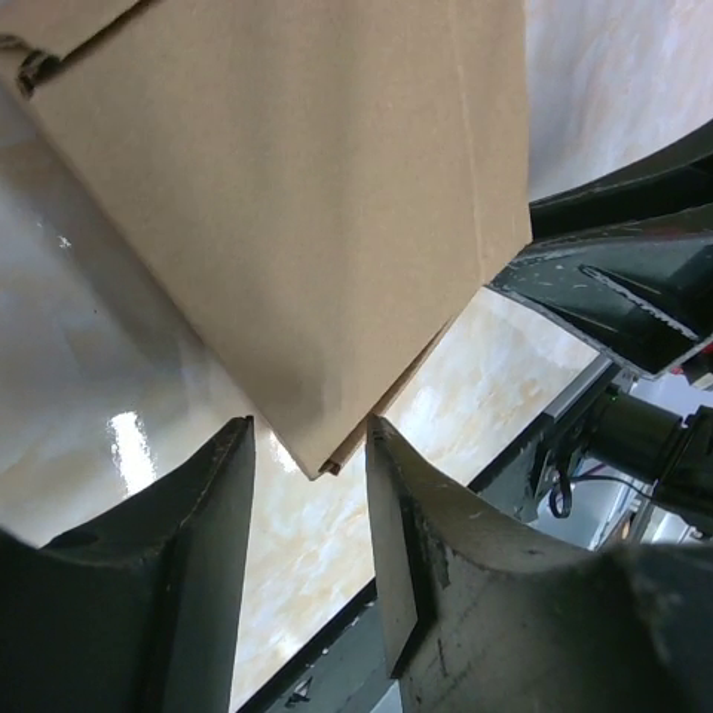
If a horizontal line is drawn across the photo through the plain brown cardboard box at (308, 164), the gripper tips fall below it.
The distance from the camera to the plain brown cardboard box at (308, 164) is 11.5 centimetres.
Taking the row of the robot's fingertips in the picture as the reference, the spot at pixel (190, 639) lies below it.
